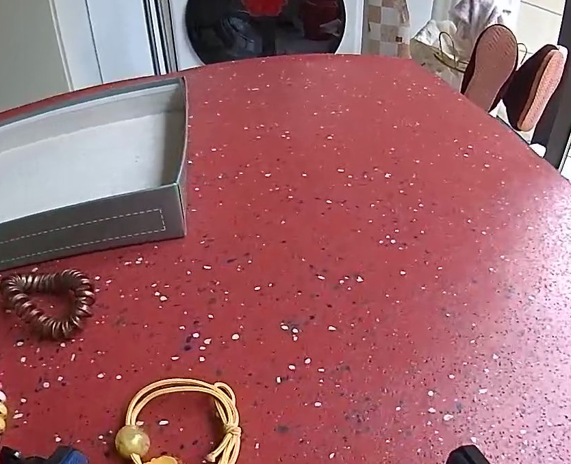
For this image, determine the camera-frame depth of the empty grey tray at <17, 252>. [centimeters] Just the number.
21.7

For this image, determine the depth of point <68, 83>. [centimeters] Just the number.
99.6

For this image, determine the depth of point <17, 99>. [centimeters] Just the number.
98.4

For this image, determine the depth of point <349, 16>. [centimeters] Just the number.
125.3

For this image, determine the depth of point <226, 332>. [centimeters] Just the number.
18.7

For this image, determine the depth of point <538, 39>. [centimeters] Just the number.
92.8

